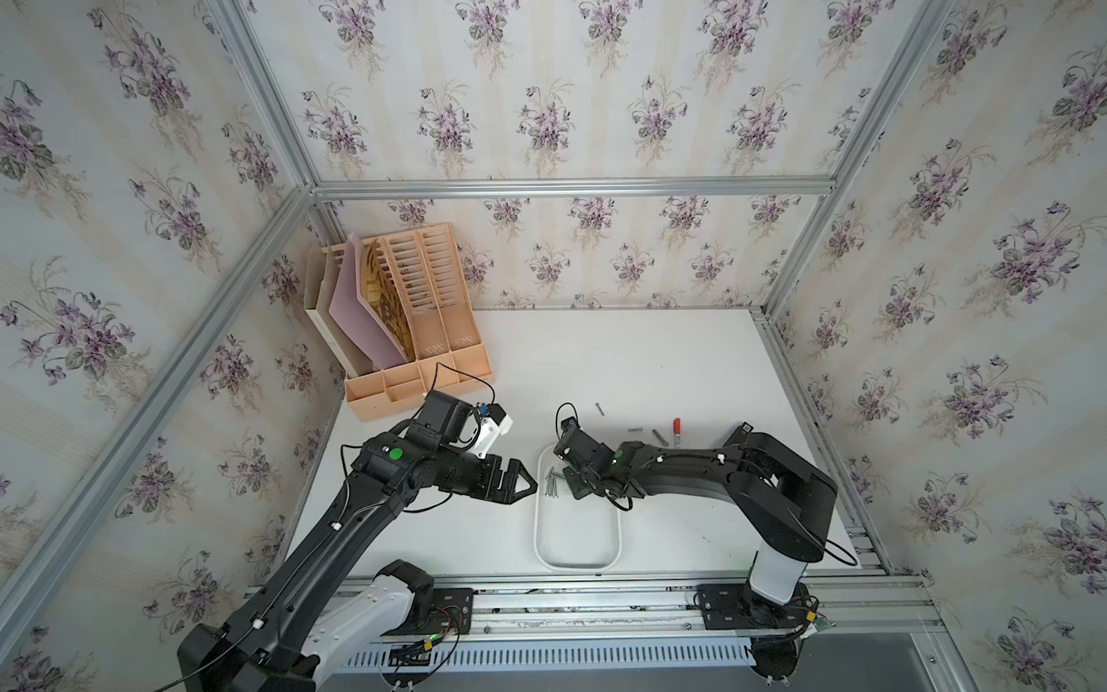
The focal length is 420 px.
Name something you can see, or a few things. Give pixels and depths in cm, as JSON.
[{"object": "beige folder", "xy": [320, 288], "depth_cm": 84.4}, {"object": "patterned brown book", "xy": [377, 274], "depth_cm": 102.4}, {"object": "purple folder", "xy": [350, 313], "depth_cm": 85.7}, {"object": "peach plastic desk organizer", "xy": [426, 269], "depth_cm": 109.3}, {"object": "aluminium front rail", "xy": [535, 609], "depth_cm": 76.3}, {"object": "white ribbed cable duct", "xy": [622, 654], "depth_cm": 71.2}]
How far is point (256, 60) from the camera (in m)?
0.755
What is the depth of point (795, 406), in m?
1.047
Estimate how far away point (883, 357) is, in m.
0.889
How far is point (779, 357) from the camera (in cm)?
116.0
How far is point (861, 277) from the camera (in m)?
0.944
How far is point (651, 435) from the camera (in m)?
0.973
